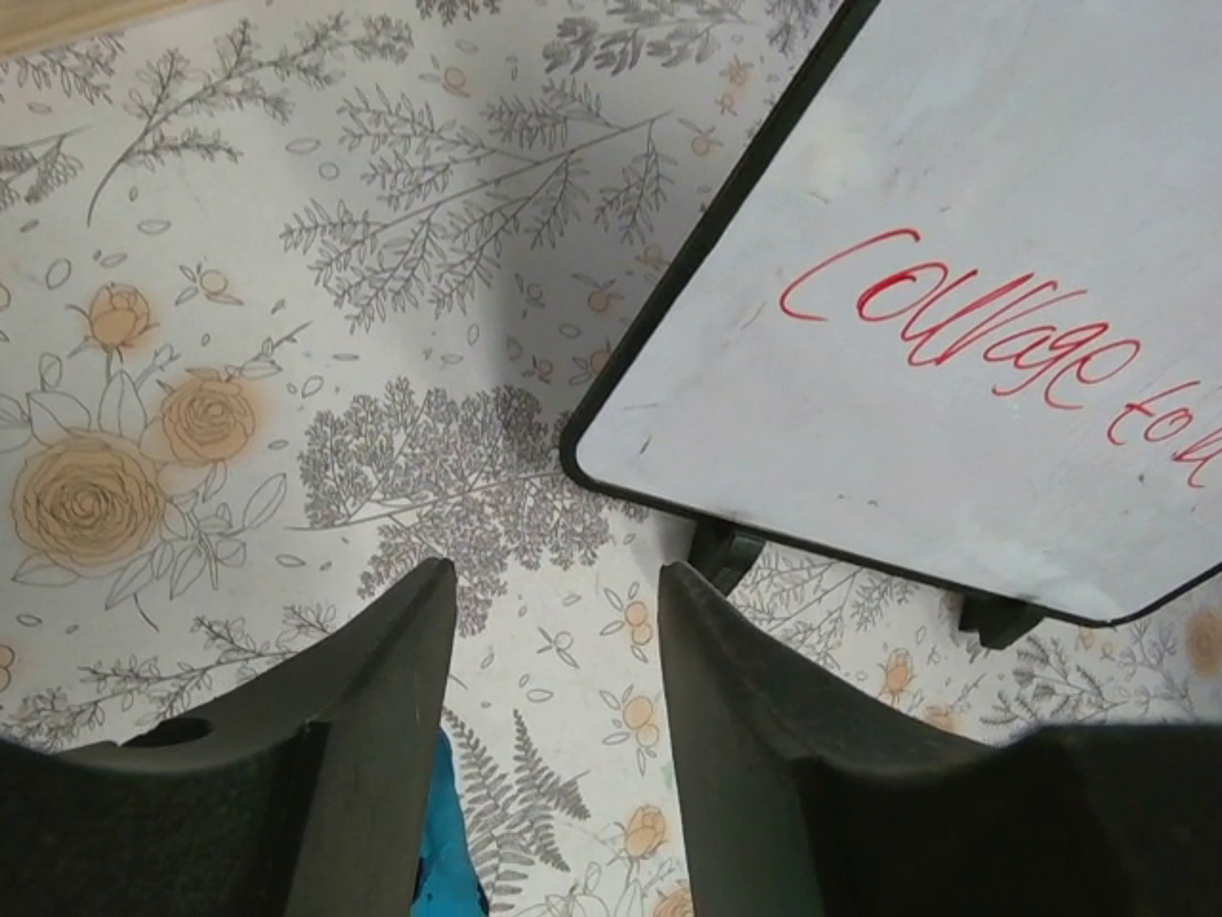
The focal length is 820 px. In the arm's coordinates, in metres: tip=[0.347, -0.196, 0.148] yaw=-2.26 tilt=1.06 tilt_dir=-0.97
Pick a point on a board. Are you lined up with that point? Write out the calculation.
Board: at (990, 367)
Spot straight below the gripper: (379, 570)
Gap right in the picture ≈ 0.163 m
Gap up in the picture ≈ 0.063 m
Picture right, in the arm's axes = (cos(yaw), sin(yaw)) = (cos(-2.26), sin(-2.26)) = (-0.636, -0.772)
Picture up, in the arm's axes = (-sin(yaw), cos(yaw)) = (0.772, -0.636)
Move = gap right × picture right + gap up × picture up = 0.163 × (-0.636, -0.772) + 0.063 × (0.772, -0.636) = (-0.055, -0.166) m
New position = tip + move = (0.347, -0.196) + (-0.055, -0.166) = (0.292, -0.362) m
Length of the move = √((-0.055)² + (-0.166)²) = 0.175 m
Lined up (within 0.02 m)? 0.175 ≥ 0.02, so no
